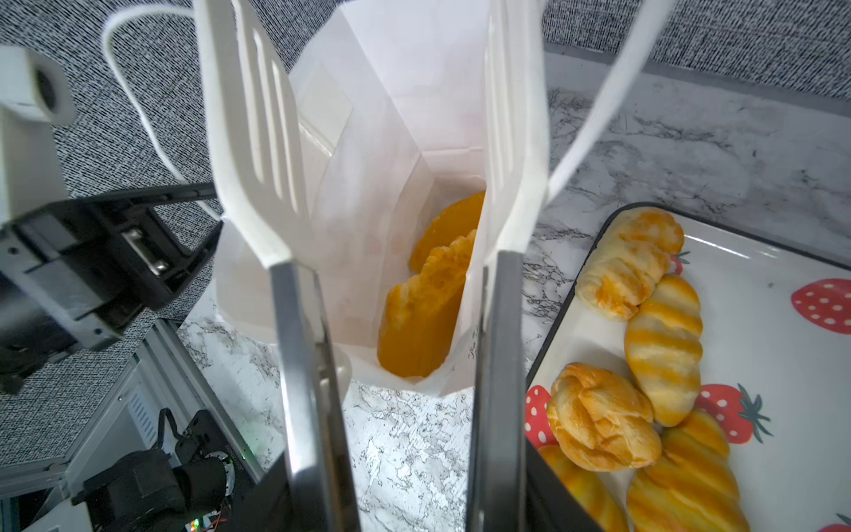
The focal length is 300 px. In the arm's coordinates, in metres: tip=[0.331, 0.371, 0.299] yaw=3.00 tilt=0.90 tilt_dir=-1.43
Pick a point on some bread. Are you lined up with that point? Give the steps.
Bread: at (598, 411)
Spot straight below the gripper: (490, 394)
Error right in the image ≈ 0.100 m
Error up in the image ≈ -0.012 m
Image right, in the arm's axes = (cos(yaw), sin(yaw)) = (cos(3.00), sin(3.00)) = (-0.990, 0.141)
Image up, in the arm's axes = (-sin(yaw), cos(yaw)) = (-0.141, -0.990)
Move = error right × image right + error up × image up = 0.100 × (-0.990, 0.141) + (-0.012) × (-0.141, -0.990) = (-0.097, 0.026) m
New position = tip + move = (0.331, 0.371) + (-0.097, 0.026) = (0.234, 0.397) m
Length of the move = √((-0.097)² + 0.026²) = 0.100 m
Lined up (within 0.02 m)? 0.100 ≥ 0.02, so no
